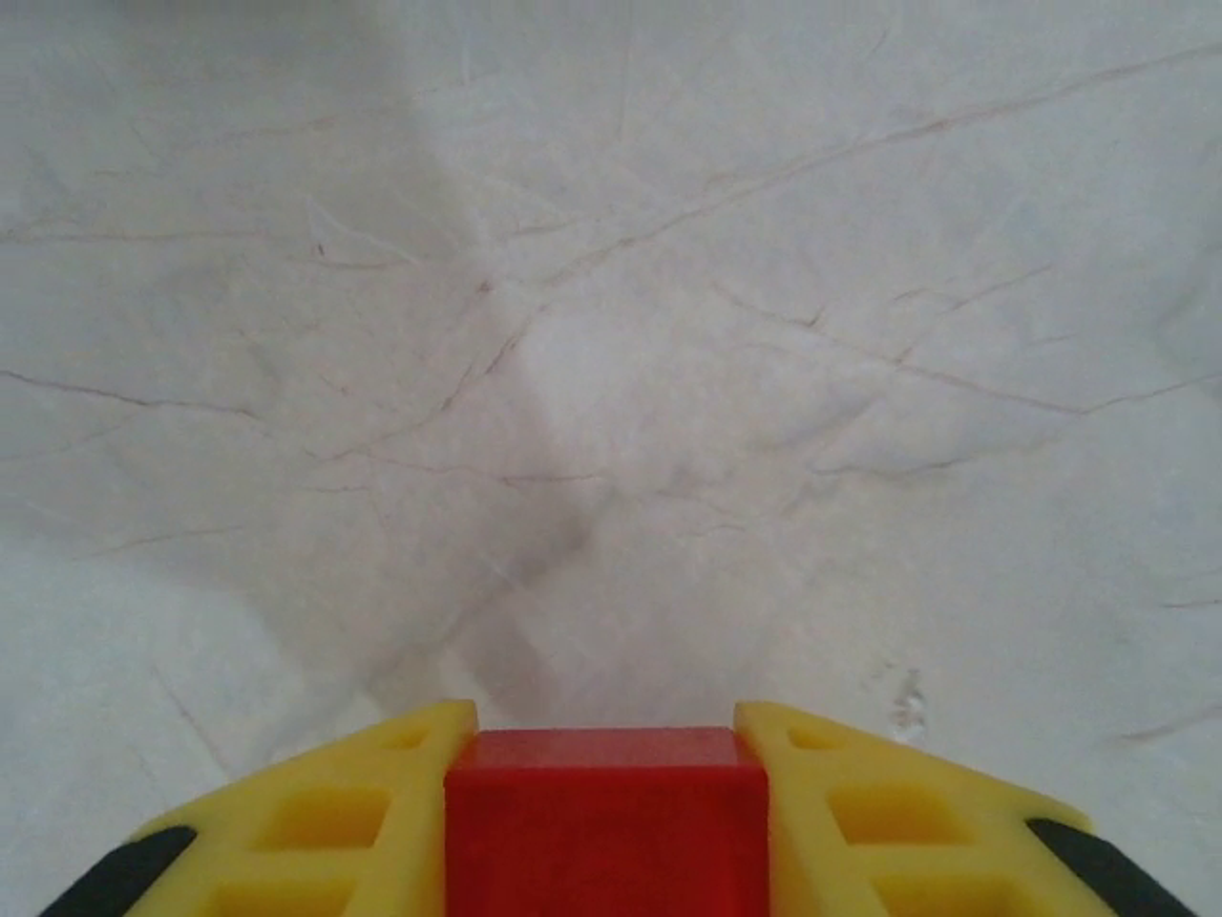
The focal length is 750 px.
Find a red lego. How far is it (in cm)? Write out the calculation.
Location: (583, 822)
Endpoints: (445, 822), (766, 822)
Span in pixels = 766 - 445 = 321 px
Real span ≈ 2.9 cm
Distance from the camera = focal length × real span / span in pixels = 750 × 2.9 / 321 = 6.8 cm
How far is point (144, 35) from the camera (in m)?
0.112
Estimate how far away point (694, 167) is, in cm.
11.6
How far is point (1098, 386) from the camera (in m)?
0.116
